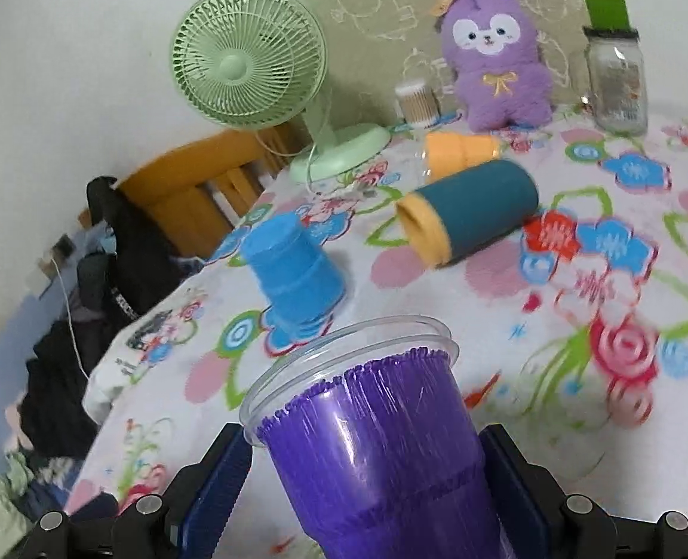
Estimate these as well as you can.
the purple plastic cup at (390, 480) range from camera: 3.1 inches
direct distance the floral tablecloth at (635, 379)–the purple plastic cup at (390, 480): 6.8 inches
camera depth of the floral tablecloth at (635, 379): 6.1 inches
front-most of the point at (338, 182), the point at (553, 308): The point at (553, 308)
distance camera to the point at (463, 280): 10.6 inches
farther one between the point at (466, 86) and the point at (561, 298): The point at (466, 86)
